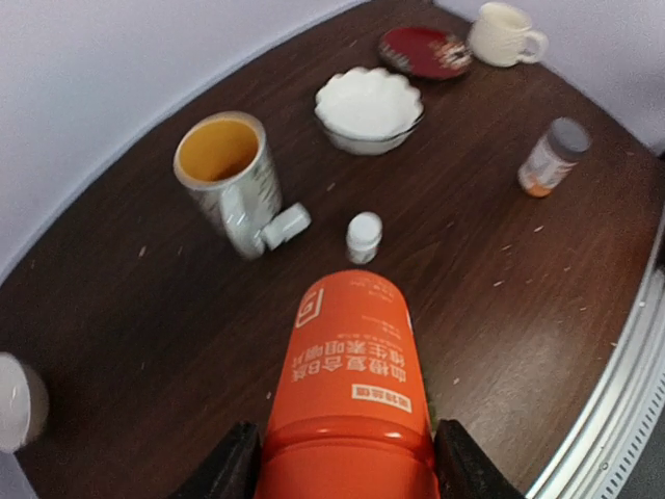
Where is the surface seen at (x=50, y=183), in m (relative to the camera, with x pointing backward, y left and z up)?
(-0.399, 0.446, 0.117)

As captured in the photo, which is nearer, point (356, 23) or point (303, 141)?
point (303, 141)

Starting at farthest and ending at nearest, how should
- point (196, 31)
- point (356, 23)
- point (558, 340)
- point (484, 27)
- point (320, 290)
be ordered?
point (356, 23) > point (484, 27) > point (196, 31) > point (558, 340) > point (320, 290)

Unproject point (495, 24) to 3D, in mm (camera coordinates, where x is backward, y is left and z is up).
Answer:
(-455, -256, 392)

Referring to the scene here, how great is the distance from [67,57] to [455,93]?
1.853 ft

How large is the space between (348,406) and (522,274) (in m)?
0.366

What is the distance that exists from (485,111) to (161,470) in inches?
25.38

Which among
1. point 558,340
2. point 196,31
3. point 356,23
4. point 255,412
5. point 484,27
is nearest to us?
point 255,412

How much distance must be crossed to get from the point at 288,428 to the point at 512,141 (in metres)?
0.505

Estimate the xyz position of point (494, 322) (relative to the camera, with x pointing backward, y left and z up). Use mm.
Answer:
(-362, -170, -70)

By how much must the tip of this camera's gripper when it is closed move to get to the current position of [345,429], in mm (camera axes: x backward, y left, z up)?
(13, 0, 11)

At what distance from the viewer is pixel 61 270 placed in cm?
38.3

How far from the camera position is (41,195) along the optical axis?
0.396m

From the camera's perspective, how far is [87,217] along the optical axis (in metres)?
0.411

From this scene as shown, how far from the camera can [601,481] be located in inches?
11.14

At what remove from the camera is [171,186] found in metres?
0.426

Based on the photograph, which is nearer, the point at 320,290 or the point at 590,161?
the point at 320,290

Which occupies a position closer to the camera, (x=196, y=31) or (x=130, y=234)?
(x=130, y=234)

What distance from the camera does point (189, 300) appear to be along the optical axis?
1.215ft

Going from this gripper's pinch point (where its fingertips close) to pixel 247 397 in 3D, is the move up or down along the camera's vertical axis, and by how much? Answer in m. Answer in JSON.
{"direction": "down", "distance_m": 0.089}

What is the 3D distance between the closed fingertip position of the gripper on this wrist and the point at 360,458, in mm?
21

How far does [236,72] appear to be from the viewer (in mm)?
508

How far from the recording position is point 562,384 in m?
0.333

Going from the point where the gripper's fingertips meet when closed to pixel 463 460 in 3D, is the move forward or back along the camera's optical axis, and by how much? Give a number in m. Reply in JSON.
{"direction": "back", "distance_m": 0.018}

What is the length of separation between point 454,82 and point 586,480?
1.959 ft

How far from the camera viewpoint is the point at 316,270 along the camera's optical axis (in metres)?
0.383

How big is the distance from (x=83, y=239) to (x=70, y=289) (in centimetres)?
7.3
